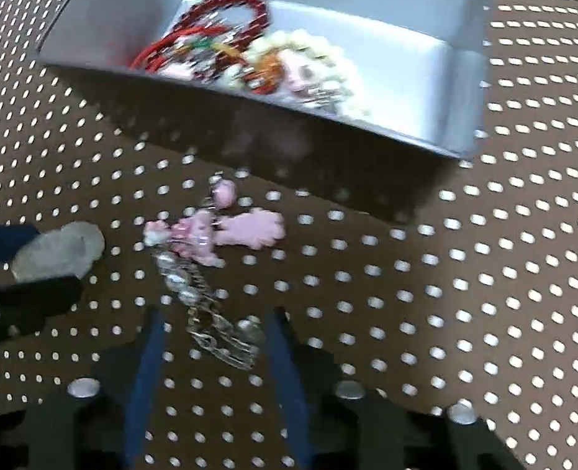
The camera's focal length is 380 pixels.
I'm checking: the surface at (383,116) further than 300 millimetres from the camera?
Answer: no
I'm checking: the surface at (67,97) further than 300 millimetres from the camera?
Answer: no
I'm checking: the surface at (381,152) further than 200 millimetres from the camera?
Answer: no
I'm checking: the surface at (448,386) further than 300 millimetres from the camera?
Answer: no
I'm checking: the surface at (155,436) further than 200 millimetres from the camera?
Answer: no
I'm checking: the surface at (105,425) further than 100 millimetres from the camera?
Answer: no
